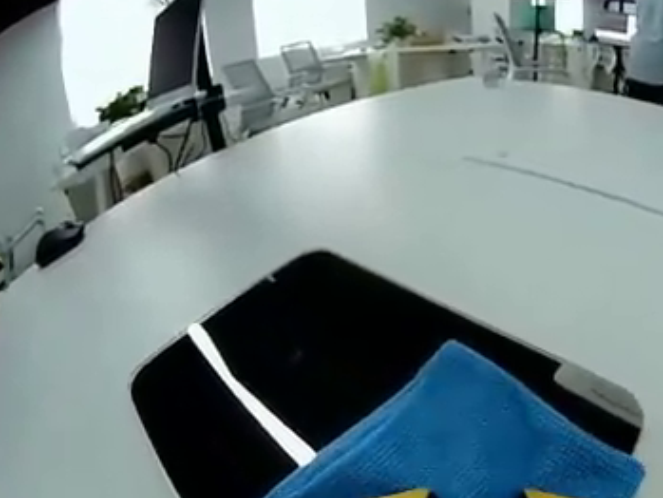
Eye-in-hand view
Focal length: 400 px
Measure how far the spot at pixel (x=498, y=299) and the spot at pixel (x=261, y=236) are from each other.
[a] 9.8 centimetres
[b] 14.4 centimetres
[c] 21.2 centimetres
[c]
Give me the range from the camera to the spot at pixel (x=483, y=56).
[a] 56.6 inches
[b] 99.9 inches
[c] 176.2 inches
[c]
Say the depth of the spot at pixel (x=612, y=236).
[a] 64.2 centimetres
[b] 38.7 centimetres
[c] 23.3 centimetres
[c]
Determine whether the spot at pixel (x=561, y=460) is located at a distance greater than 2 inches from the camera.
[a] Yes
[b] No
[a]
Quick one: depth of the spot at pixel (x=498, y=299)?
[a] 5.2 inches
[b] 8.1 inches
[b]
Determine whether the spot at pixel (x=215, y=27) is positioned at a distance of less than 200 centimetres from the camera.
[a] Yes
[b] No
[b]
